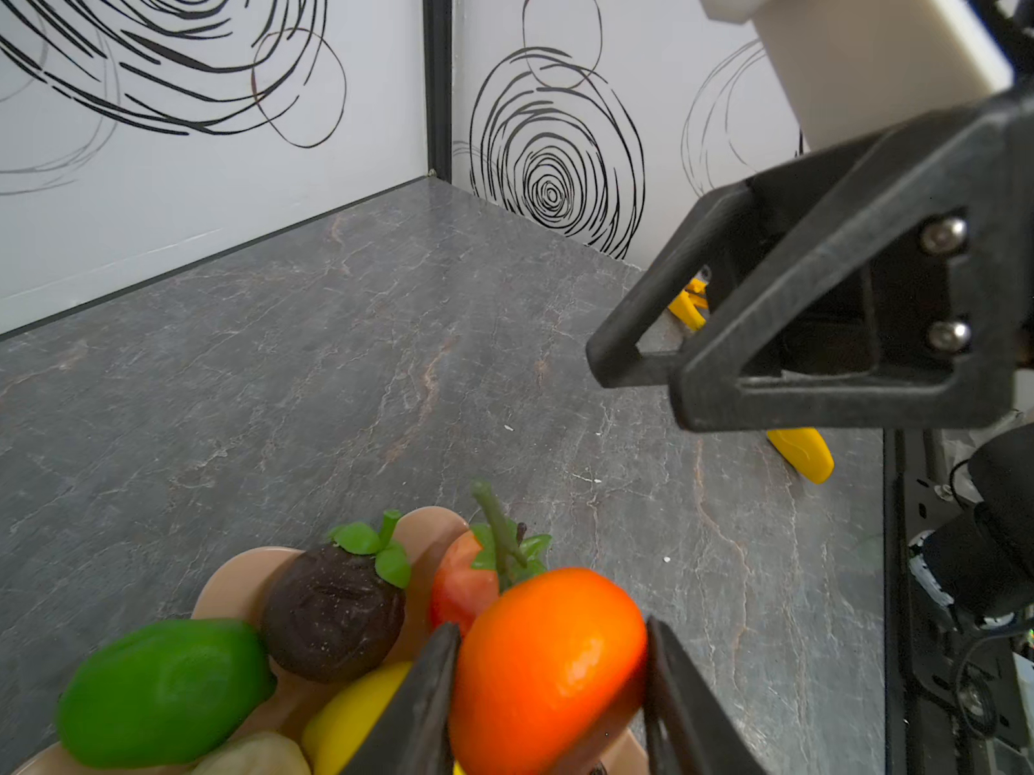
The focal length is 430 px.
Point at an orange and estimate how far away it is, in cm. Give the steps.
Location: (547, 698)
Endpoints: (455, 671), (643, 671)
Span in pixels = 643 - 455 = 188 px
Real span ≈ 3.5 cm
Distance = focal length × real span / span in pixels = 430 × 3.5 / 188 = 8.0 cm
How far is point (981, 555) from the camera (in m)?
0.30
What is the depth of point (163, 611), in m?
0.25
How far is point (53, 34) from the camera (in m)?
0.35
